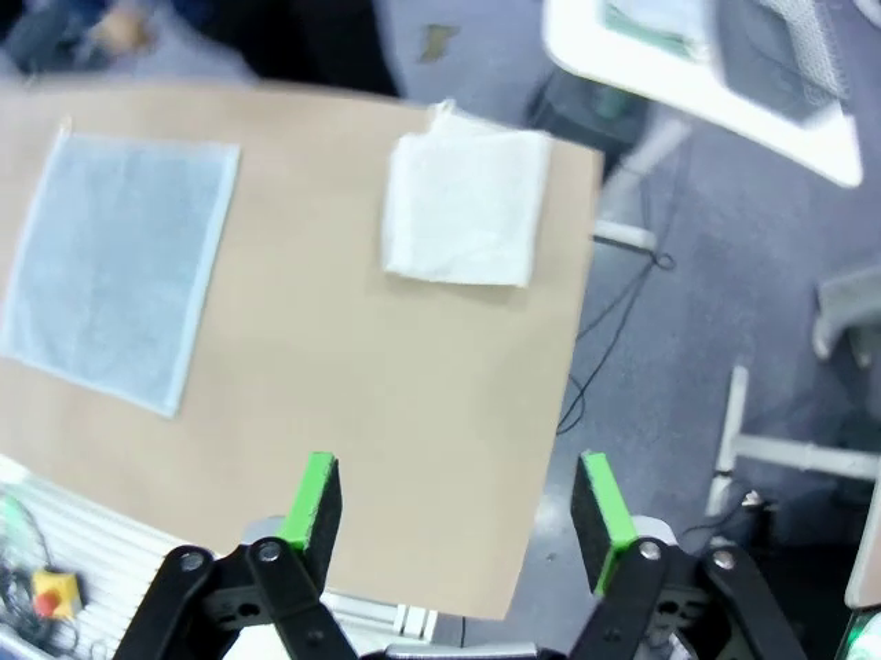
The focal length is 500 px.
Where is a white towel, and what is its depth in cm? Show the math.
Pixel: (463, 206)
Edge pixels: (387, 183), (540, 209)
Span in the image = sqrt((540 - 387)^2 + (209 - 183)^2) = 155 px
Physical span ≈ 18.0 cm
Distance = focal length * physical span / span in the image = 500 * 18.0 / 155 = 58.1 cm
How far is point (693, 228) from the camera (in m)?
1.535
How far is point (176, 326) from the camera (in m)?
0.545
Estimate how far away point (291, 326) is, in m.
0.554
